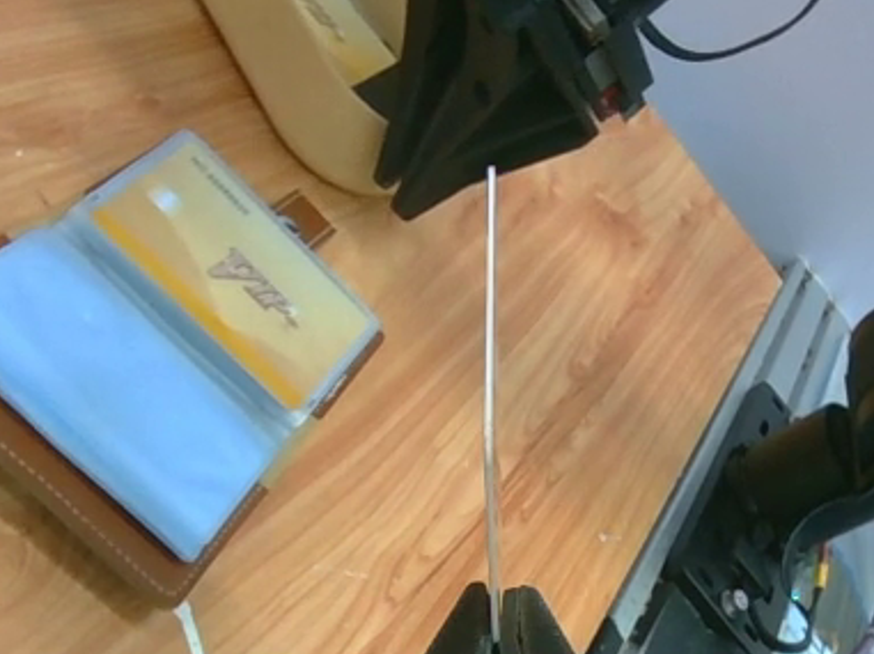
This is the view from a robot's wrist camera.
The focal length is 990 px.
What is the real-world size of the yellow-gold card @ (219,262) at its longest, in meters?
0.094 meters
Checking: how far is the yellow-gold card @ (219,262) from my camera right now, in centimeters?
32.1 centimeters
